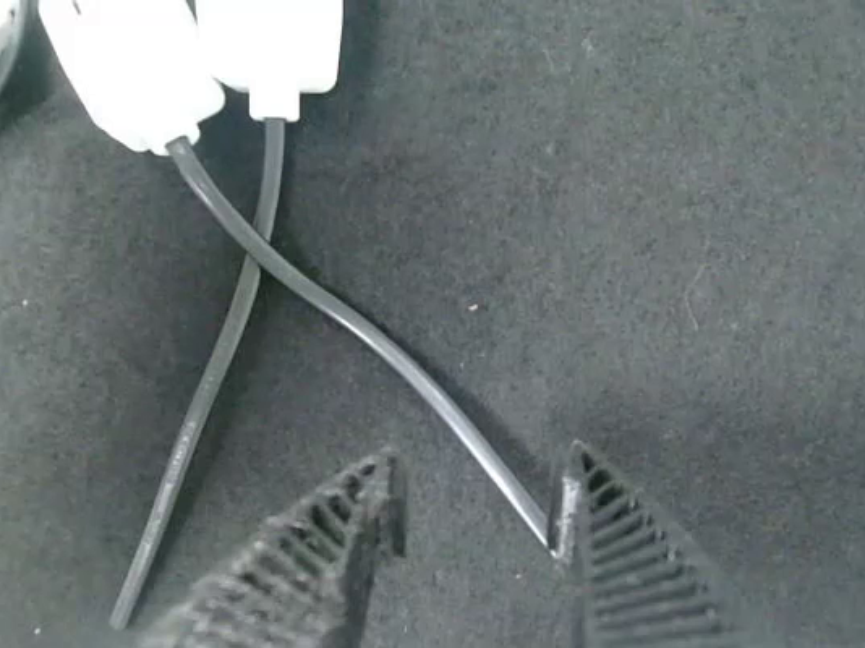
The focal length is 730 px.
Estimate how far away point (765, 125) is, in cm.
16.8
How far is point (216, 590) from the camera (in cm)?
9.4
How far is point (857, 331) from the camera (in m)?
0.164
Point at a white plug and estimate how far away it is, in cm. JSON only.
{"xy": [272, 49], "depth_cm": 16.5}
